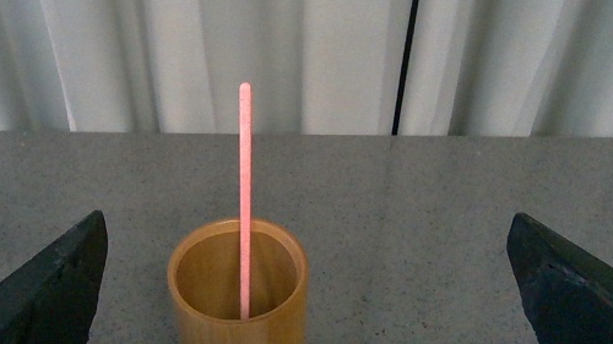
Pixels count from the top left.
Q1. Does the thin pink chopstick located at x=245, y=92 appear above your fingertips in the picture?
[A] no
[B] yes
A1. B

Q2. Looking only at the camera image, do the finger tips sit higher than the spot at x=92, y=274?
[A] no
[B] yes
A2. B

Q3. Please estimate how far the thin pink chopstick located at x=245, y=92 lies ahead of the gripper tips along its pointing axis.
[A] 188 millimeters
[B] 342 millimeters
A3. A

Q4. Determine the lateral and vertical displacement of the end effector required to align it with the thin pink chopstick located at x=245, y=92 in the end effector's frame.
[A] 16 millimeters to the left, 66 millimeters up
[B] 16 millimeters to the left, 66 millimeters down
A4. B

